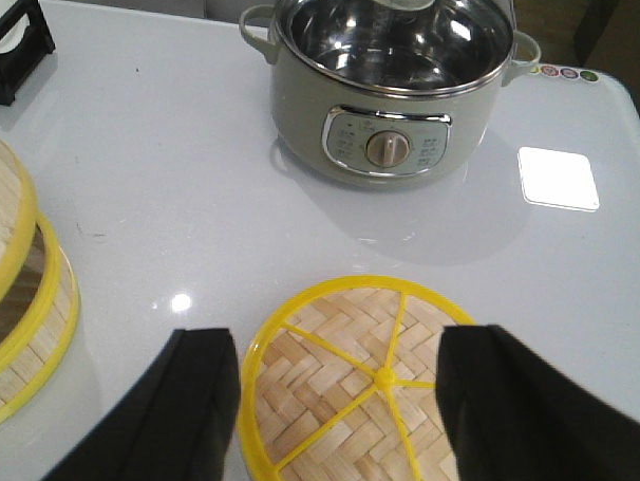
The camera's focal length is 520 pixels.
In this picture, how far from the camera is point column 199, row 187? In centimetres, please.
55.5cm.
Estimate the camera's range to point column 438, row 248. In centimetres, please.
53.2cm.
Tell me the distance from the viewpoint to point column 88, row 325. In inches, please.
17.8in.
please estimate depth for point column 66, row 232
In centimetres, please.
50.7cm.
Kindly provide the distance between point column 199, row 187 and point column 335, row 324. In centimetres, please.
22.3cm.
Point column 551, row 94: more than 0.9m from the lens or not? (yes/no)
No.
